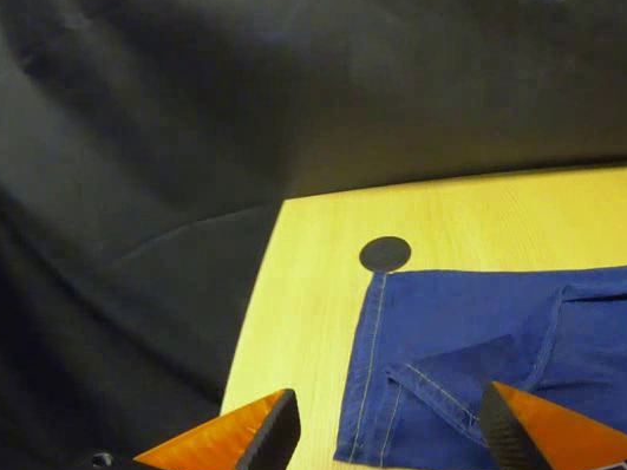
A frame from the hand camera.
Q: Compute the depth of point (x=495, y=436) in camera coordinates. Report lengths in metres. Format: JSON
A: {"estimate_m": 0.110}
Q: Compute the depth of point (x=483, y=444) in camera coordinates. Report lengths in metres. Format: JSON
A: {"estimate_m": 0.188}
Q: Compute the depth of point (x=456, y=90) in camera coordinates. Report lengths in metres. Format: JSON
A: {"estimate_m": 0.353}
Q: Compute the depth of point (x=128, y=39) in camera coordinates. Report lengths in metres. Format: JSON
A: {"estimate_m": 0.327}
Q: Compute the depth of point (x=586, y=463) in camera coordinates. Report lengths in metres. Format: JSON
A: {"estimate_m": 0.064}
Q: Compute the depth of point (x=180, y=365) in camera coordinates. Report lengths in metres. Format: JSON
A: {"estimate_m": 0.662}
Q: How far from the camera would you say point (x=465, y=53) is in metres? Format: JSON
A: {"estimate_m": 0.319}
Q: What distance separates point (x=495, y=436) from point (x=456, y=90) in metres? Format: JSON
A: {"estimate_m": 0.367}
